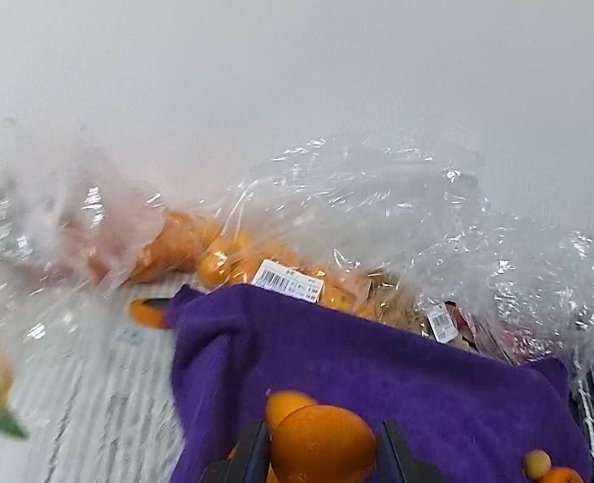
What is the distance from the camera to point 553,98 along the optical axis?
0.395m

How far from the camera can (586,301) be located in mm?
325

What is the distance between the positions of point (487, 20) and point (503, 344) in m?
0.374

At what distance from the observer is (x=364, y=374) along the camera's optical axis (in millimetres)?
283

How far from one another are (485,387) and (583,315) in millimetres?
154

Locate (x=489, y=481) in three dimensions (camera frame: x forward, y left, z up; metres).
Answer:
(0.212, -0.141, -0.168)

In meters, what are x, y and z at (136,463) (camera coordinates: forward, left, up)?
(0.160, 0.086, -0.109)

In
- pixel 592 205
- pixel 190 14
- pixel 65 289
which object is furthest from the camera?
pixel 592 205

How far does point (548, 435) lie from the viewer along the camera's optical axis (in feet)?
0.890

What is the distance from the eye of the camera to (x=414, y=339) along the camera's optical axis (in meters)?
0.299

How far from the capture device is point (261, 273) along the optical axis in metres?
0.327

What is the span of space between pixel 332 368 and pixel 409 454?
0.195 m

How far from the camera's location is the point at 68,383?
0.187 m

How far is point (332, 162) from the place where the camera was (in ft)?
1.192

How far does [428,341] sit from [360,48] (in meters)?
0.297

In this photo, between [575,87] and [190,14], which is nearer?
[190,14]

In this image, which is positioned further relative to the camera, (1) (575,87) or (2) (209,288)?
(1) (575,87)

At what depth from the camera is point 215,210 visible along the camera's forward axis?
13.46 inches

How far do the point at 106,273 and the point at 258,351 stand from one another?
0.124 meters

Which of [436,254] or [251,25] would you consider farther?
[436,254]

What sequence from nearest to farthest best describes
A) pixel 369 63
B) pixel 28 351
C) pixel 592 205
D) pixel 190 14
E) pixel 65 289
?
pixel 28 351 < pixel 65 289 < pixel 190 14 < pixel 369 63 < pixel 592 205

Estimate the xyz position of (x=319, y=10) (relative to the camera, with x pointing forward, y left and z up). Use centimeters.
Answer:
(33.8, -1.7, 23.8)

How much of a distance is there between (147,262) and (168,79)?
0.190 m
